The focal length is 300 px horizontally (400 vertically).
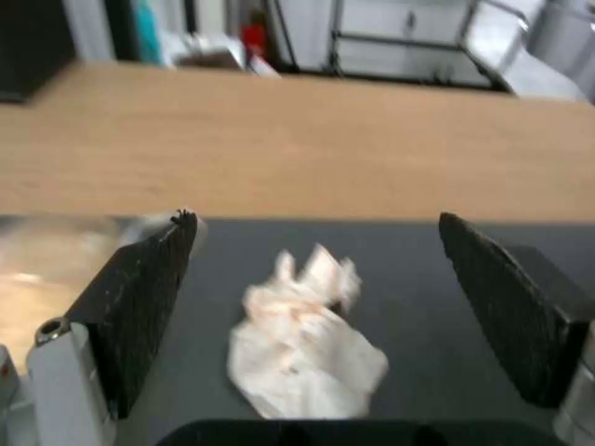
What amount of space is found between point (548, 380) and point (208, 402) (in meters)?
0.150

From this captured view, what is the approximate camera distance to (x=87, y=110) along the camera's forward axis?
35.4cm

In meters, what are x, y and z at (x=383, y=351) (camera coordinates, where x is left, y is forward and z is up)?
(-0.055, 0.194, -0.063)

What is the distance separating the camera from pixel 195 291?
207 millimetres

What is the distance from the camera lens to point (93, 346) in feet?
0.233

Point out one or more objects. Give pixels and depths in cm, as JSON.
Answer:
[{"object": "crumpled tissue", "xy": [304, 344], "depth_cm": 16.9}]

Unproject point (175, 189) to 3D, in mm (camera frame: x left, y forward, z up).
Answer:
(114, 281, 23)

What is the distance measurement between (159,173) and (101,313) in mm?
245

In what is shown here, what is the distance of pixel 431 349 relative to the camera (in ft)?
0.654

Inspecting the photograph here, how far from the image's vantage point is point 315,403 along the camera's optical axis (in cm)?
15.6

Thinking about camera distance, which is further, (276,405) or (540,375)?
(276,405)

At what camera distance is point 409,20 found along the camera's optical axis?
2529 millimetres

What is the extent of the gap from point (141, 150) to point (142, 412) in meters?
0.219

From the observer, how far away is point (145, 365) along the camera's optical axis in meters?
0.087

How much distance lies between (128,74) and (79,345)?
44.5 cm

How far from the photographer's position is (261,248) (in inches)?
9.37

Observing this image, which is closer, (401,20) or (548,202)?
(548,202)

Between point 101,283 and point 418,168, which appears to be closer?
point 101,283
